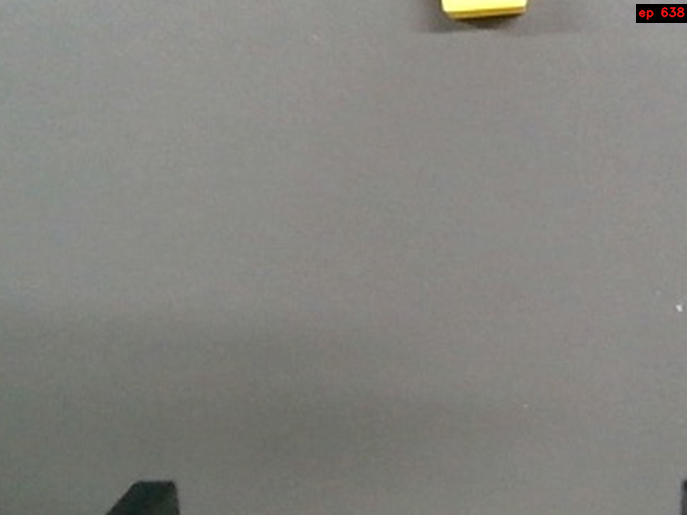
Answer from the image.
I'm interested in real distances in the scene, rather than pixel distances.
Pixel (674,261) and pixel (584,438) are 13.7 cm apart.
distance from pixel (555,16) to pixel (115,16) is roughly 28.9 cm
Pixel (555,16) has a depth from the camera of 52.8 cm.
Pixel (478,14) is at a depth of 50.9 cm.
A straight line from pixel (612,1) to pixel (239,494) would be 42.5 cm long.
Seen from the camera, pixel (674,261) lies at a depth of 54.2 cm.
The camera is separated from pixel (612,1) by 51.9 cm.
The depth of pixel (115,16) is 58.3 cm.
